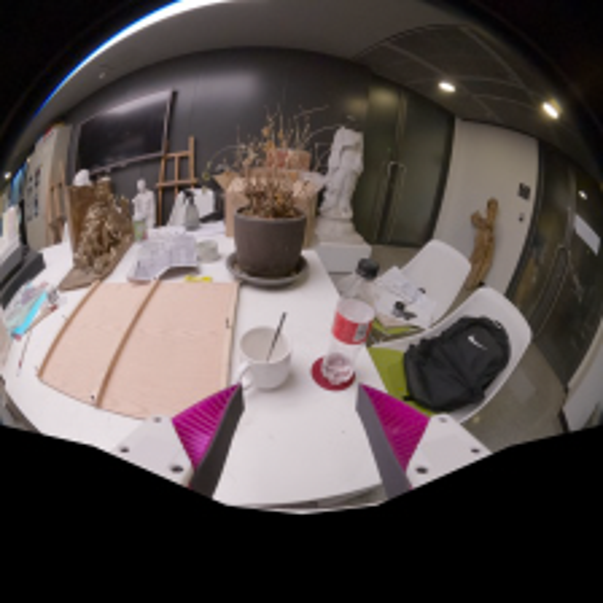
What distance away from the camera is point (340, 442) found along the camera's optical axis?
1.083ft

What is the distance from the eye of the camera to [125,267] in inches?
27.70

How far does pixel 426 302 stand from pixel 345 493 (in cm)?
114.5

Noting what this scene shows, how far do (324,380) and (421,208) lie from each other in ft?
12.147

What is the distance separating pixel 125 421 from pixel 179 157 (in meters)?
2.633

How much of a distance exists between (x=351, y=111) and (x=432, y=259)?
2256 millimetres

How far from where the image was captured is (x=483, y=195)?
7.693 ft

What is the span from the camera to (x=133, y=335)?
0.449m

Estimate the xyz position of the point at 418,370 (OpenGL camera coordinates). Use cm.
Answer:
(43.9, -26.5, -78.8)

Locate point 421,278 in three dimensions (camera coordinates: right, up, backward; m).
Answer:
(0.722, 0.132, -1.306)

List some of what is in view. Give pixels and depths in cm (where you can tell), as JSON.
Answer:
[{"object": "backpack", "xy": [456, 362], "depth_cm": 68.9}, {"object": "table", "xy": [292, 432], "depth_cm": 34.0}, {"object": "white bowl", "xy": [267, 359]}, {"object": "red-labelled can", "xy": [351, 318], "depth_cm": 33.8}, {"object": "worktop", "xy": [297, 458], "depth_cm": 30.0}, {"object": "boards", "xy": [141, 343], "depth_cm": 43.6}]

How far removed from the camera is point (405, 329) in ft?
3.373

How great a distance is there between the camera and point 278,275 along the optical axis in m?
0.705

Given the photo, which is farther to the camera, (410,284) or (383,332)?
(410,284)

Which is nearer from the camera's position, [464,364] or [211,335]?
[211,335]

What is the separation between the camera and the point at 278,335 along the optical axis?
41.9cm

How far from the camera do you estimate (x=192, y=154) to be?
6.385 ft

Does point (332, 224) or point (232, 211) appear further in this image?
point (332, 224)
